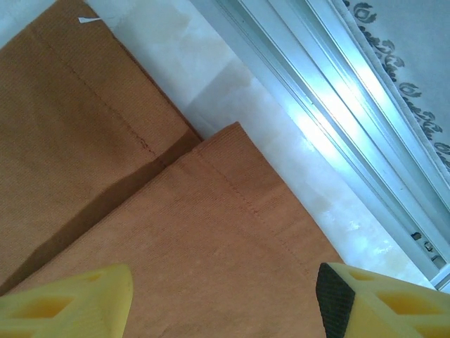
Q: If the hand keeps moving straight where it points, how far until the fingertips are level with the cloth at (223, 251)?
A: about 4.3cm
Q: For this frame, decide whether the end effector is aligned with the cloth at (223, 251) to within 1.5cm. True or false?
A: false
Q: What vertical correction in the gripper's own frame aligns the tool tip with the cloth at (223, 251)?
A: down by 2.8cm
